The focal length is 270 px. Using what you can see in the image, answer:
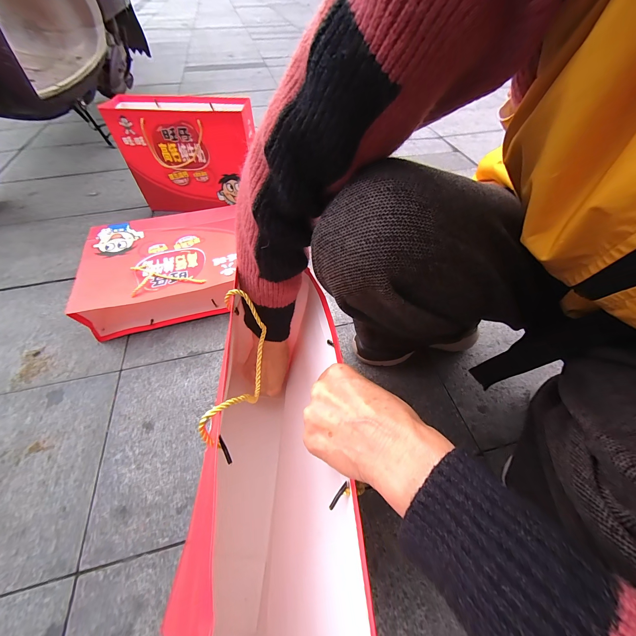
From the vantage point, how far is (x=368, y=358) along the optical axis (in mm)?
526

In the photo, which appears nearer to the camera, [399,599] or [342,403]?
[342,403]

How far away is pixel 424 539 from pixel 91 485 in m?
0.502

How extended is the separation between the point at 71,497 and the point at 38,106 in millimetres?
1169

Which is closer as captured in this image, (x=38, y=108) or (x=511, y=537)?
(x=511, y=537)

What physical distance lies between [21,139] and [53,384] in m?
1.302

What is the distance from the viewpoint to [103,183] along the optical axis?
0.943 m

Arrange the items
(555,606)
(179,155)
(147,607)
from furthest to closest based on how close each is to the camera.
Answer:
(179,155)
(147,607)
(555,606)

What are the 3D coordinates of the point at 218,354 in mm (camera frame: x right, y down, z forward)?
(-203, 74, 553)

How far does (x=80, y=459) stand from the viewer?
0.432m

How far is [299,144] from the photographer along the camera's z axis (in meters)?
0.190

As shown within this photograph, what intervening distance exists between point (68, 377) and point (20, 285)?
337 millimetres

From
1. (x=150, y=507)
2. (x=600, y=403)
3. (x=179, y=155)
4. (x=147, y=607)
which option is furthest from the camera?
(x=179, y=155)

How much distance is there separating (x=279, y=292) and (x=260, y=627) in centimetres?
37.5

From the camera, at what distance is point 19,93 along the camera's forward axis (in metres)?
0.796

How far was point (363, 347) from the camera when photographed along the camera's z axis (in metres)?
0.513

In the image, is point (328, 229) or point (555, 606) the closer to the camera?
point (555, 606)

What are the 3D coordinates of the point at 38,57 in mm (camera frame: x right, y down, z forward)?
(-973, -909, 946)

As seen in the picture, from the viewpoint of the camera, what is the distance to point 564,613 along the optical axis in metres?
0.106

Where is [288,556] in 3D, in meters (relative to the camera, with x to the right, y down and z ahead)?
(-0.031, 0.254, 0.289)

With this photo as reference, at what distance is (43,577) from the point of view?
1.144 ft

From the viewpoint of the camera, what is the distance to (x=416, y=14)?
12.8 cm

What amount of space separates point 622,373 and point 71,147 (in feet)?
5.606
